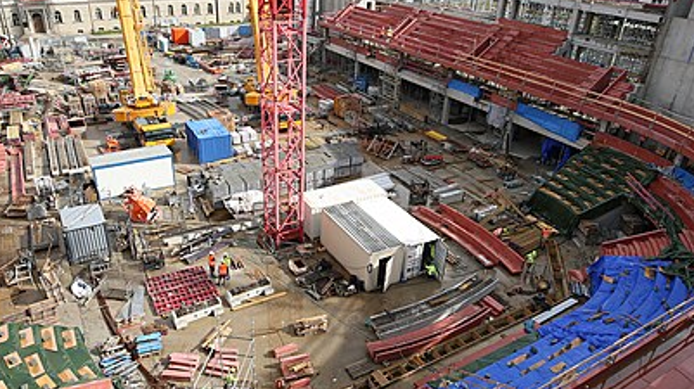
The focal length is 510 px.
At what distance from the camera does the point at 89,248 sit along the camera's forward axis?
21.8m

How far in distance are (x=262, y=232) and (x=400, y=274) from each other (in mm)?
7300

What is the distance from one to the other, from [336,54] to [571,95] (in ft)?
98.4

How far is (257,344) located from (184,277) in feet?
16.5

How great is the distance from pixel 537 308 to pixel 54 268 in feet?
67.0

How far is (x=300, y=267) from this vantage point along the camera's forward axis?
22778mm

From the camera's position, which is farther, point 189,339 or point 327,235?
point 327,235

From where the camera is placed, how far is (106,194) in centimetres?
2763

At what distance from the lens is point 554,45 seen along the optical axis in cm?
3664

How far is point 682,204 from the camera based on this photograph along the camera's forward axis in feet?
80.3

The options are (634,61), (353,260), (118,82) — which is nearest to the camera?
(353,260)

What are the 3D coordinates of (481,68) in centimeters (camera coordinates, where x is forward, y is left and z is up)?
(3595, -936, 881)

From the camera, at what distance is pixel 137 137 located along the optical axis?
3572cm

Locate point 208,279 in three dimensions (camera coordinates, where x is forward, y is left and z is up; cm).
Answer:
(2130, 591, -360)

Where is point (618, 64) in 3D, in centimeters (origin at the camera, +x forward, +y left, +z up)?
(3554, -1850, 886)

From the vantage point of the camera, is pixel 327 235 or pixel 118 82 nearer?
pixel 327 235

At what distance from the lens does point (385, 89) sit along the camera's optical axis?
1779 inches

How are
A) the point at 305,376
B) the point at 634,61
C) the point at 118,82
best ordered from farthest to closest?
the point at 118,82
the point at 634,61
the point at 305,376

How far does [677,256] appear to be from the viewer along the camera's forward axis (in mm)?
19951

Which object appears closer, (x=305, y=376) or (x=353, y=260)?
(x=305, y=376)

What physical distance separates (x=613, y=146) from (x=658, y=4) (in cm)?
1141

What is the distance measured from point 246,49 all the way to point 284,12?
4296cm

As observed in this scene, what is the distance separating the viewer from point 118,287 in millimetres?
20649
